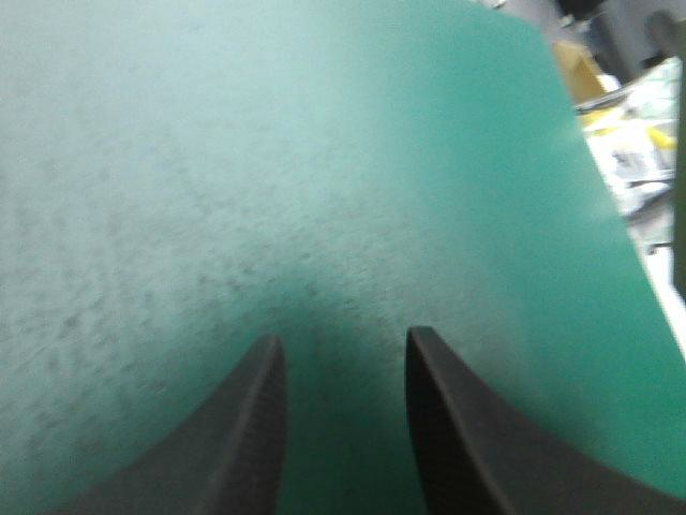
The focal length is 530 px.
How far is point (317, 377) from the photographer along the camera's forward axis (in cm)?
33.3

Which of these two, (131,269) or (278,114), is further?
(278,114)

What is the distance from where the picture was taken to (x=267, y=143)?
0.391 m

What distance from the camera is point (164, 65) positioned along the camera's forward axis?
0.368 metres

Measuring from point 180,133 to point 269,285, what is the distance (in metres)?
0.117

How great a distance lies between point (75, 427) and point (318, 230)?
20.2 centimetres

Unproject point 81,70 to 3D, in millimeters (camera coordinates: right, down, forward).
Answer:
(-157, -98, 327)

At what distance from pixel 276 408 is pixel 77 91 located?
28.4 cm

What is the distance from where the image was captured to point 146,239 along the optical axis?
0.307 metres

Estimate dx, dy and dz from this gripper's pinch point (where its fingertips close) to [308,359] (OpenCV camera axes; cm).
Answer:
(-2.1, 5.0, 21.4)

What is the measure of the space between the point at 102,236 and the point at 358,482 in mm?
205

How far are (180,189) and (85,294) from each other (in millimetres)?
91

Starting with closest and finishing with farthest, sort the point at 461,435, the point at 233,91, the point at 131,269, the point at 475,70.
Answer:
1. the point at 461,435
2. the point at 131,269
3. the point at 233,91
4. the point at 475,70

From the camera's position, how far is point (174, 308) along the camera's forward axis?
0.300 m

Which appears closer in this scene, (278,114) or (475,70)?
(278,114)

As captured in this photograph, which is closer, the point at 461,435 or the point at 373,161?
the point at 461,435

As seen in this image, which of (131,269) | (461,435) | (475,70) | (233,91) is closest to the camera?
(461,435)

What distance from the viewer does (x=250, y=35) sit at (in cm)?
42.5

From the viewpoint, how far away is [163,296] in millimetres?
299

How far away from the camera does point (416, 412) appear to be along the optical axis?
10.7 cm

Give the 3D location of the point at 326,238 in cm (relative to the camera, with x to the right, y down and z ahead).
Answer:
(-0.9, 0.6, 39.2)

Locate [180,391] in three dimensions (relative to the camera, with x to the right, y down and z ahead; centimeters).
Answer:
(-8.3, 8.4, 28.1)

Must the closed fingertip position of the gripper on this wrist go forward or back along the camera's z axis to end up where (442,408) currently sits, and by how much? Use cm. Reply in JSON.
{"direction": "back", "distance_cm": 3.4}

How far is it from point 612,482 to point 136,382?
25.3cm

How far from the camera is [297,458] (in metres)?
0.303

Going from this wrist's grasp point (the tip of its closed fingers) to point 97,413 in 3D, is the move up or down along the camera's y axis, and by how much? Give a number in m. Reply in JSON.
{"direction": "down", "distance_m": 0.055}

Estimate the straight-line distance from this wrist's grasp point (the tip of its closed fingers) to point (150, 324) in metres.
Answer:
0.198
